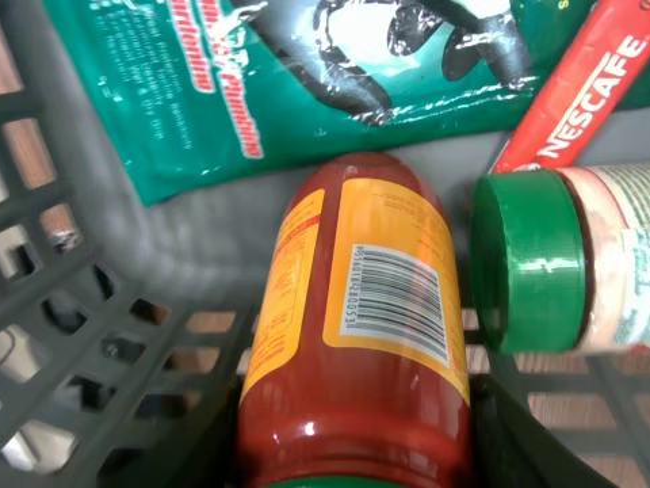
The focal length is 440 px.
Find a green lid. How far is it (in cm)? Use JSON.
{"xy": [526, 231], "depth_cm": 14.1}
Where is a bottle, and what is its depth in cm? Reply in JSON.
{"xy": [354, 407], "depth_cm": 6.9}
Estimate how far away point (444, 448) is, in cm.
7.0
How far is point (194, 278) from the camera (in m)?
0.21
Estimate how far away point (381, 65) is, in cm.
15.3
